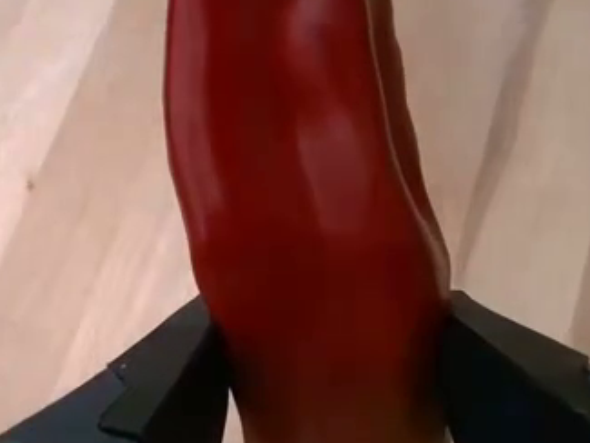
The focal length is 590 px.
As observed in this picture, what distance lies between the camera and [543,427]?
0.068m

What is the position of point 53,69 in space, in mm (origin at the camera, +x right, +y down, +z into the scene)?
(-117, -73, 281)

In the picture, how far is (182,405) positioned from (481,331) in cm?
4.4

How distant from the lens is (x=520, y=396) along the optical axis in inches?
2.86

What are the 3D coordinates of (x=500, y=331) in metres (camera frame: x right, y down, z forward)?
(0.030, 0.016, 0.086)

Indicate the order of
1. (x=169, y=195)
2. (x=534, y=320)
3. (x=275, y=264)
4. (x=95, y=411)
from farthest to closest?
(x=169, y=195) > (x=534, y=320) > (x=275, y=264) > (x=95, y=411)

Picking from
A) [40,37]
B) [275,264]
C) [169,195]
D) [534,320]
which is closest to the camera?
[275,264]

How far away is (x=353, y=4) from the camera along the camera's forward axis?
8.0 cm

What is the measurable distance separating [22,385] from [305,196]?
209 mm

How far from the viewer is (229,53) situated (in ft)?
0.262

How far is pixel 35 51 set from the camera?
0.285m

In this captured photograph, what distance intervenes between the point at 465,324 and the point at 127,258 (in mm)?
188

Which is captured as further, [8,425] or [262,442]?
[8,425]

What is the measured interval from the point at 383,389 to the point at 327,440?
1.2 centimetres

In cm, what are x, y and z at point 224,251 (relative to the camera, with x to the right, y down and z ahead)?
(-1.1, 0.4, 8.7)

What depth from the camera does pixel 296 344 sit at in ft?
0.289

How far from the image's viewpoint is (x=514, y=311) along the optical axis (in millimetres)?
228

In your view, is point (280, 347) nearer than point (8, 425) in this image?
Yes

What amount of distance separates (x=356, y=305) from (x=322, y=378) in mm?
13

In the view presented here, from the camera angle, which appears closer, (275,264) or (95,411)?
(95,411)

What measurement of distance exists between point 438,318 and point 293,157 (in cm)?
3.6

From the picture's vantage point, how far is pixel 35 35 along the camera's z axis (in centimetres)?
28.7

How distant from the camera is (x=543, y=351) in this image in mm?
81
